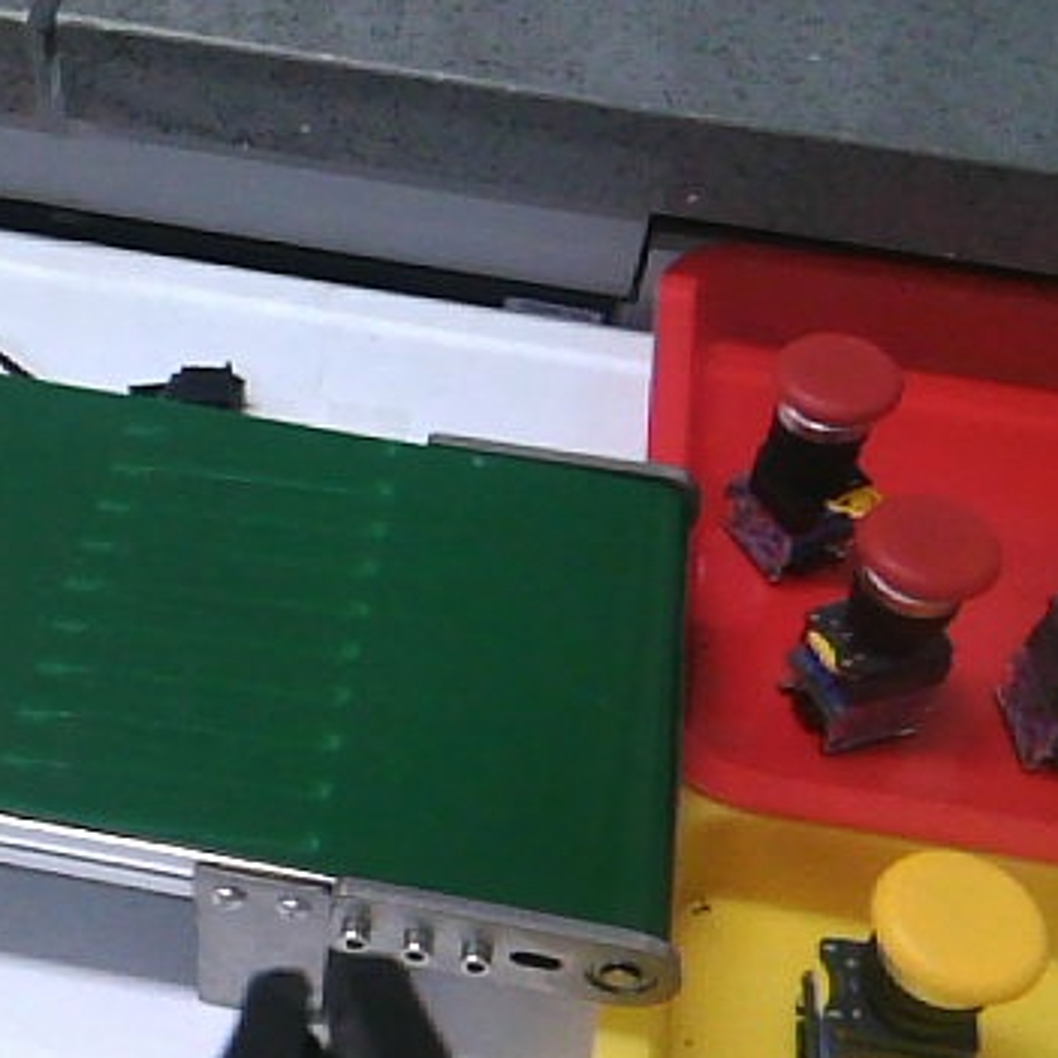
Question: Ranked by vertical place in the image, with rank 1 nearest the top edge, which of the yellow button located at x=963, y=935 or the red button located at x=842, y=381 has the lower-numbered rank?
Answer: the red button

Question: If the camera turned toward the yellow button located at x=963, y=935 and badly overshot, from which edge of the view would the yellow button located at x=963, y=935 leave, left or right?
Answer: left

